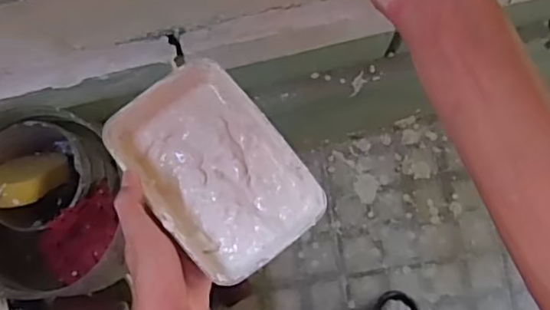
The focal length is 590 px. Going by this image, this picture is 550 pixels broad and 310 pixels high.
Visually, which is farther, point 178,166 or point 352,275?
point 352,275

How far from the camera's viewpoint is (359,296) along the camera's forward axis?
55.28 inches

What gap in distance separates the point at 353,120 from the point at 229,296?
0.51 m

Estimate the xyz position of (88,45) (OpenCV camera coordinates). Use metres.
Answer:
(-0.218, -0.127, 0.685)

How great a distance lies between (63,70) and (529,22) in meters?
0.74

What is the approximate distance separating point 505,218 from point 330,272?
3.675ft

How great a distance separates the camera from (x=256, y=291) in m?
1.41

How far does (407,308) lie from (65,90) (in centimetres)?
97.6

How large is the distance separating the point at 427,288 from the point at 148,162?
1074 mm

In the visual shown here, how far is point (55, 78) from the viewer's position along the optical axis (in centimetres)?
69.6

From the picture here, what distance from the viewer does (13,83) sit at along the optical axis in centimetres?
69.7

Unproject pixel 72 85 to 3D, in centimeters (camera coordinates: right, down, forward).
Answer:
(-24.4, -8.3, 70.6)

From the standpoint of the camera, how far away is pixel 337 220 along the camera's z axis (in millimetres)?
1443

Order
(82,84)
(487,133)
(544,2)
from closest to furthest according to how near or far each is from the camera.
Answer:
(487,133)
(82,84)
(544,2)

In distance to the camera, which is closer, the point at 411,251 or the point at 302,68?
the point at 302,68

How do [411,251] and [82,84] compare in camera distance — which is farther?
[411,251]

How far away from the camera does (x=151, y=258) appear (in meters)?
0.44

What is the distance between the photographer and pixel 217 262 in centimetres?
48.2

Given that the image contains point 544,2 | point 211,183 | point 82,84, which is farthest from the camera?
point 544,2

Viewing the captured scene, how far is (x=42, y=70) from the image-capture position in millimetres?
689

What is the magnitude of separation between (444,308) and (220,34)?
0.98 m

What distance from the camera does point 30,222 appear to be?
0.81 m

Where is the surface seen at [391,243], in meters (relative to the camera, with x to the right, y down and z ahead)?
(0.285, 0.216, 1.430)
